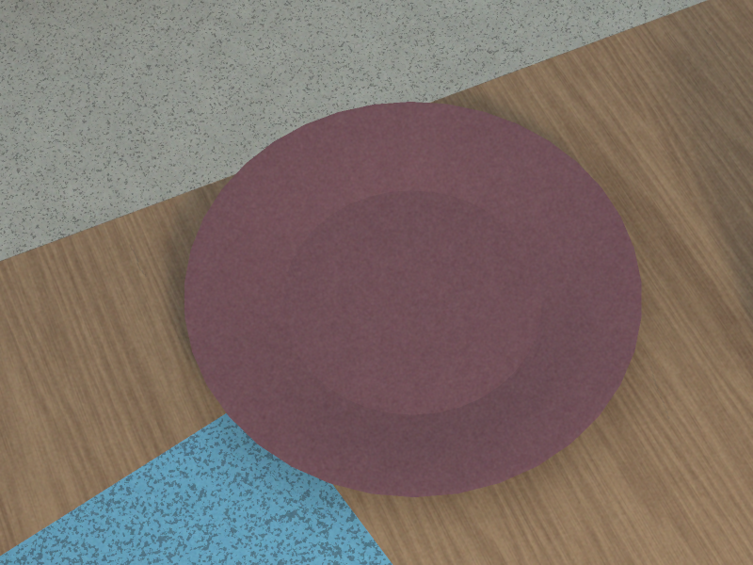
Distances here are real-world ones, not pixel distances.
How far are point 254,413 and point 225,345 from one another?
0.05m

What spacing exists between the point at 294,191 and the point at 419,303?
10.5 cm

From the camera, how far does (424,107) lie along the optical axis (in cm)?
84.1

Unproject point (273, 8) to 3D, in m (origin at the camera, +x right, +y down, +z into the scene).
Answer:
(-0.162, -0.431, 2.159)

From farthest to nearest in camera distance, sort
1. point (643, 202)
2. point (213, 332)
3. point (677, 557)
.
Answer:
point (643, 202) → point (213, 332) → point (677, 557)

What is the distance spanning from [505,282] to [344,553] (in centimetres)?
18.6

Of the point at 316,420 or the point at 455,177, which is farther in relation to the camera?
the point at 455,177

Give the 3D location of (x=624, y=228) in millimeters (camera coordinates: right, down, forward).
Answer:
(144, -31, 794)

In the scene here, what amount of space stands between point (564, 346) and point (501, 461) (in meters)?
0.08

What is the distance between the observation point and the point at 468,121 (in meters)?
0.84

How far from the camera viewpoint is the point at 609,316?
0.77 m

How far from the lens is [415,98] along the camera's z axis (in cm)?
206.4

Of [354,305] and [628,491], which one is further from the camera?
[354,305]

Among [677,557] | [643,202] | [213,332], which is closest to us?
[677,557]

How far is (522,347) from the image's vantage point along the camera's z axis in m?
0.77

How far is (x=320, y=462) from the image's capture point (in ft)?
2.38

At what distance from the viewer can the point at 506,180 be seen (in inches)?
32.45

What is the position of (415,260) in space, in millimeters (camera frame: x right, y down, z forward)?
(23, -13, 804)

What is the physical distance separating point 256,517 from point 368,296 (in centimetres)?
14.6

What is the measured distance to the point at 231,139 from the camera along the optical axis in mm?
2029

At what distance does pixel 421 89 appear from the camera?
2072 millimetres

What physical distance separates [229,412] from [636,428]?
223mm

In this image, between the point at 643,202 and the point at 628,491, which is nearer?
the point at 628,491
